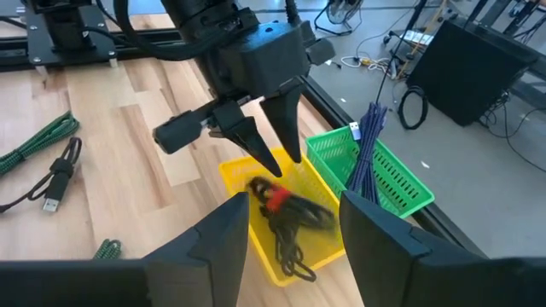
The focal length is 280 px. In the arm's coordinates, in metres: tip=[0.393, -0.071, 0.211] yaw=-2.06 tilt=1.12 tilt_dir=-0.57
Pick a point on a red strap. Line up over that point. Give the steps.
Red strap: pixel (281, 193)
Spot straight below the gripper: below the image
Gap right in the image ≈ 0.031 m
Gap up in the image ≈ 0.127 m
Image right, in the arm's axes = (cos(yaw), sin(yaw)) = (cos(-2.06), sin(-2.06)) = (-0.470, -0.883)
Image up, in the arm's axes = (-sin(yaw), cos(yaw)) = (0.883, -0.470)
Move = gap right · image right + gap up · image up = 0.031 · (-0.470, -0.883) + 0.127 · (0.883, -0.470) = (0.098, -0.087) m
Goal = tip + move = (0.393, -0.071) + (0.098, -0.087) = (0.491, -0.158) m
Distance to move = √(0.098² + (-0.087)²) = 0.131 m
Lined up to begin with (within 0.02 m)? 0.131 ≥ 0.02, so no
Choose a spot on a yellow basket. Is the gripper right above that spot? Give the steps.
Yellow basket: pixel (321, 244)
Spot straight below the gripper: below the image
Gap right in the image ≈ 0.088 m
Gap up in the image ≈ 0.090 m
Image right, in the arm's axes = (cos(yaw), sin(yaw)) = (cos(-2.06), sin(-2.06)) = (-0.470, -0.883)
Image up, in the arm's axes = (-sin(yaw), cos(yaw)) = (0.883, -0.470)
Move = gap right · image right + gap up · image up = 0.088 · (-0.470, -0.883) + 0.090 · (0.883, -0.470) = (0.038, -0.120) m
Goal = tip + move = (0.393, -0.071) + (0.038, -0.120) = (0.431, -0.191) m
Distance to move = √(0.038² + (-0.120)²) = 0.126 m
Lined up (within 0.02 m)? 0.126 ≥ 0.02, so no
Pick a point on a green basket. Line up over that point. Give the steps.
Green basket: pixel (333, 147)
Spot straight below the gripper: below the image
Gap right in the image ≈ 0.119 m
Gap up in the image ≈ 0.239 m
Image right, in the arm's axes = (cos(yaw), sin(yaw)) = (cos(-2.06), sin(-2.06)) = (-0.470, -0.883)
Image up, in the arm's axes = (-sin(yaw), cos(yaw)) = (0.883, -0.470)
Move = gap right · image right + gap up · image up = 0.119 · (-0.470, -0.883) + 0.239 · (0.883, -0.470) = (0.155, -0.217) m
Goal = tip + move = (0.393, -0.071) + (0.155, -0.217) = (0.548, -0.288) m
Distance to move = √(0.155² + (-0.217)²) = 0.267 m
Lined up to begin with (within 0.02 m)? 0.267 ≥ 0.02, so no
